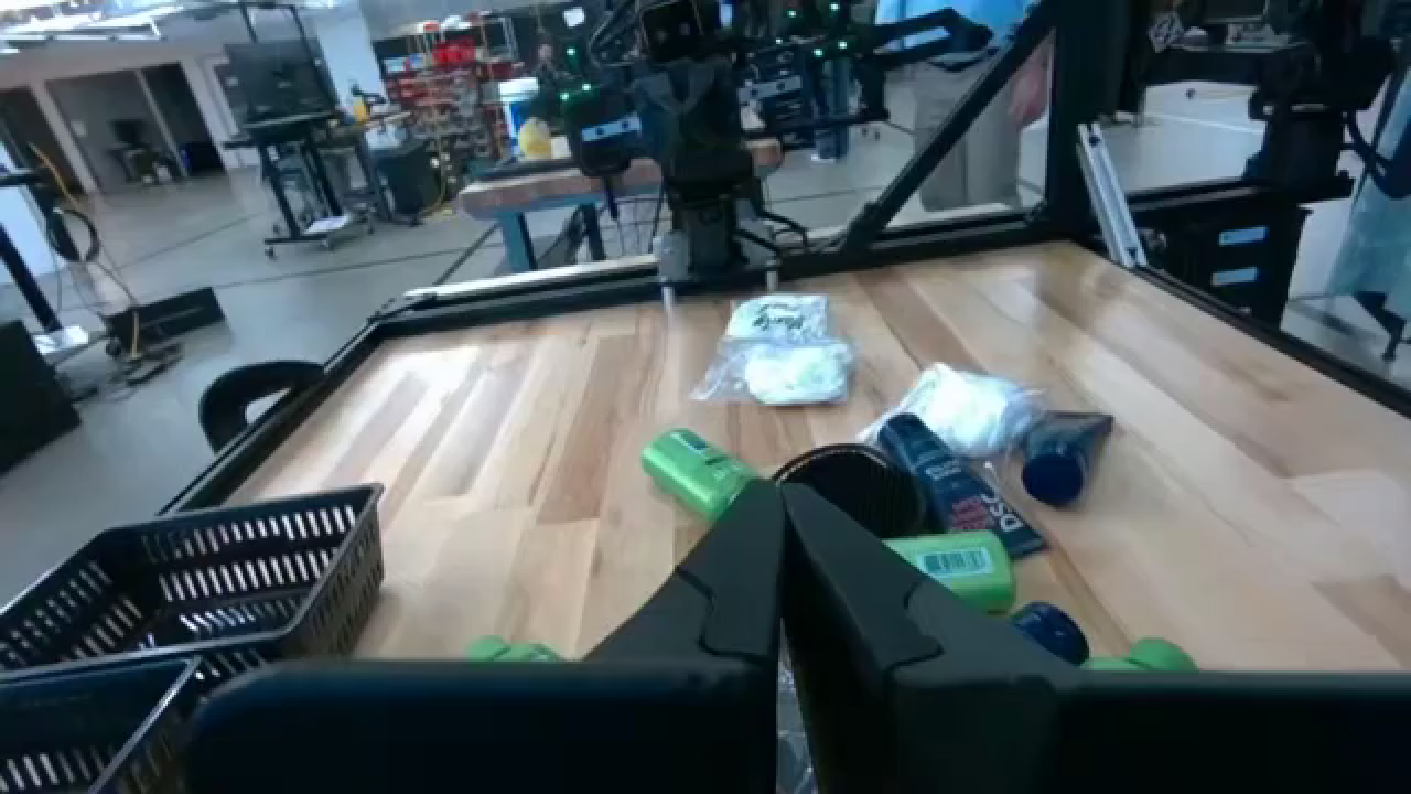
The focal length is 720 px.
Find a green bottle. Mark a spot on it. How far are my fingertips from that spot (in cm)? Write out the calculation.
Where the fingertips would meet: at (776, 528), depth: about 11.0 cm
Green bottle: at (693, 470), depth: about 39.8 cm
Forward = object depth - fingertip depth = 39.8 - 11.0 = 28.8 cm
Right of the fingertips: about -1.9 cm
Down from the fingertips: about 1.8 cm
Distance = sqrt(forward^2 + right^2 + down^2) = sqrt(28.8^2 + (-1.9)^2 + 1.8^2) = 28.9 cm
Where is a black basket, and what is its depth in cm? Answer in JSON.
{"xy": [232, 585], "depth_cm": 38.7}
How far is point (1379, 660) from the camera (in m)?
0.26
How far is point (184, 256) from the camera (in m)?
4.37
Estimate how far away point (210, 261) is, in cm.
439.1
